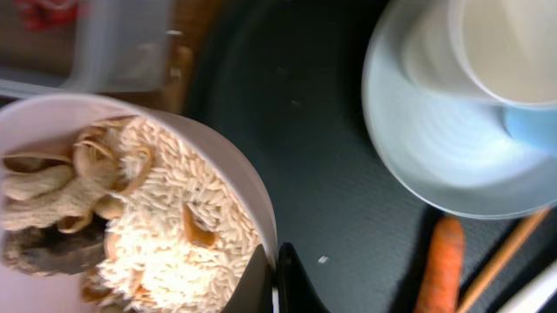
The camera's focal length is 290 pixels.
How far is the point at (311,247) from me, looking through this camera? 23.2 cm
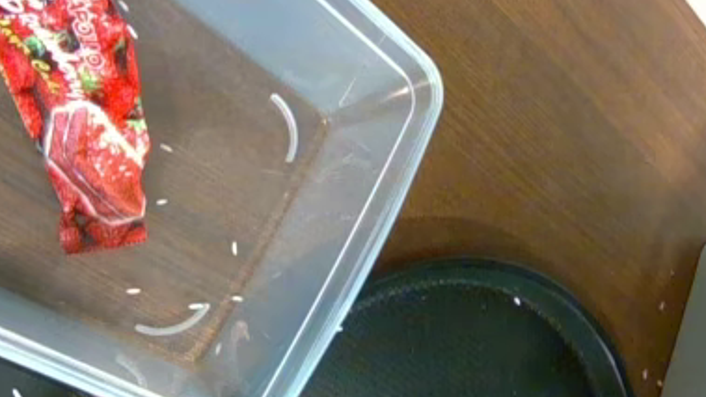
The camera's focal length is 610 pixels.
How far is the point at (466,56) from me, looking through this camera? 41.1 cm
